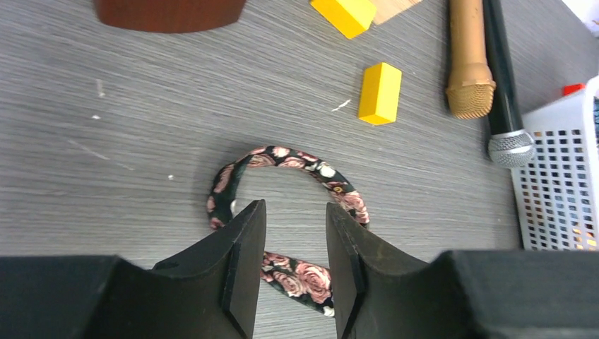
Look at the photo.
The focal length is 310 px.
how far left-right is the fabric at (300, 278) relative to the hand
Report lengths in millimetres.
=> 4 millimeters right
lateral offset of the white basket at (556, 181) from the gripper fingers?
1: 324 millimeters left 2: 324 millimeters right
=> 2
Ignoring left-right and up-down, how far ahead of the fingers along the tool axis is the white basket?
1: 148 millimeters 2: 314 millimeters
=> 1
